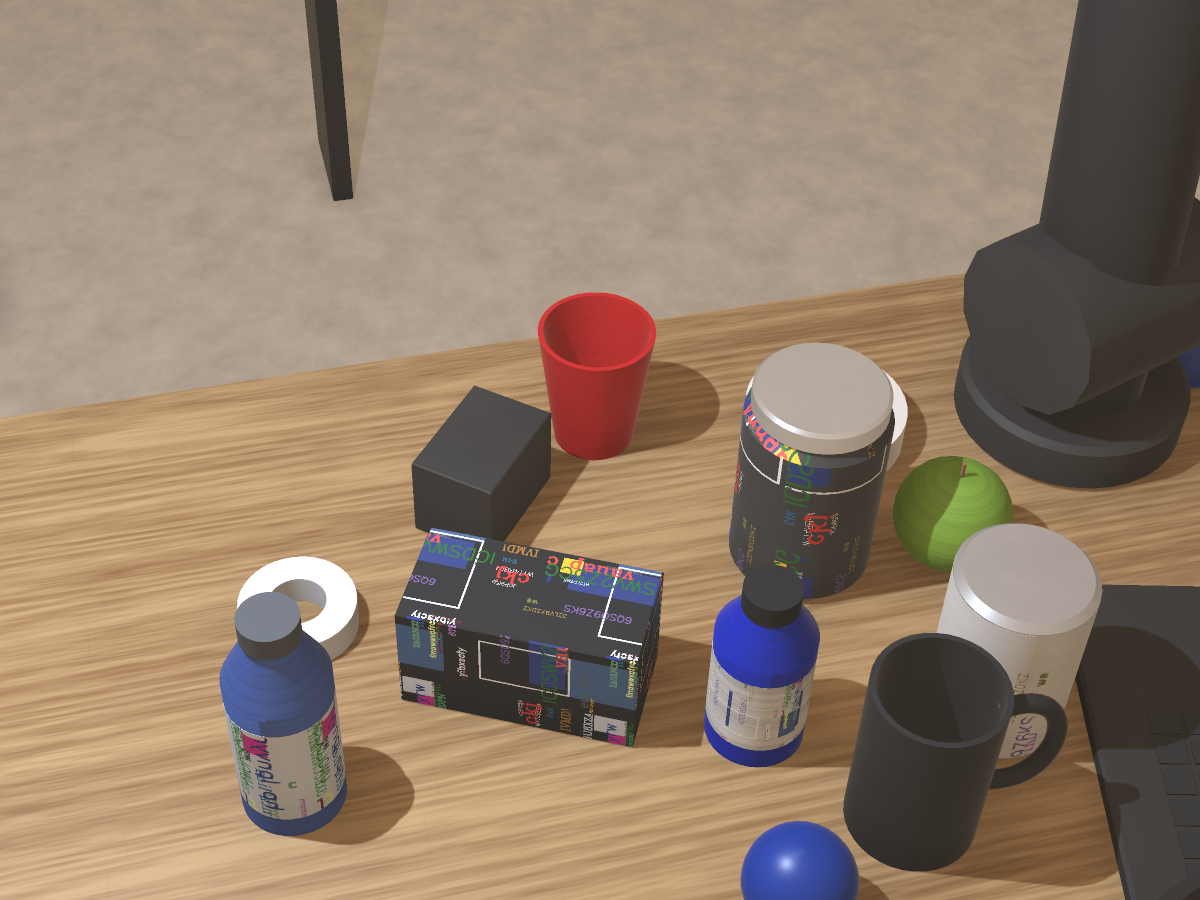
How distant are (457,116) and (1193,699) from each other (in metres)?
2.188

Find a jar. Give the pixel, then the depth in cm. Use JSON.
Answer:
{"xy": [812, 465], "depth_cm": 96.8}

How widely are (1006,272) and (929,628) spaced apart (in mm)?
211

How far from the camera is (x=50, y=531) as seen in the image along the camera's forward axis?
107.1cm

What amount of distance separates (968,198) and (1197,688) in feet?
6.465

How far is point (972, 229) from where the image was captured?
2826 mm

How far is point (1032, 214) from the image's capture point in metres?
2.856

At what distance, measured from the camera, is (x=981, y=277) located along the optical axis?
1.091 metres

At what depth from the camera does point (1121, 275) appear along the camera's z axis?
1.037m

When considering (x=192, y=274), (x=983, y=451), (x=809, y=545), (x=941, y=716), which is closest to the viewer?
(x=941, y=716)

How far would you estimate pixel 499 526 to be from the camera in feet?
3.471

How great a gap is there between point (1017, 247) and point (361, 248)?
71.35 inches

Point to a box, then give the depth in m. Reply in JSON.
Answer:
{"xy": [482, 466], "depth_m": 1.041}

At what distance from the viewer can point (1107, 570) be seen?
107.2cm

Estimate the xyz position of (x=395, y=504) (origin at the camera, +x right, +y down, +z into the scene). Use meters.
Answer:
(-0.121, 0.032, 1.094)

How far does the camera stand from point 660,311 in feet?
8.764

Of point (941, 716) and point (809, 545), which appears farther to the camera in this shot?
point (809, 545)

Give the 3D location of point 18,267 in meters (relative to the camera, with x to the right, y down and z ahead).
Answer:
(-0.850, -0.267, 2.703)

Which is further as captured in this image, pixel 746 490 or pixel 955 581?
pixel 746 490
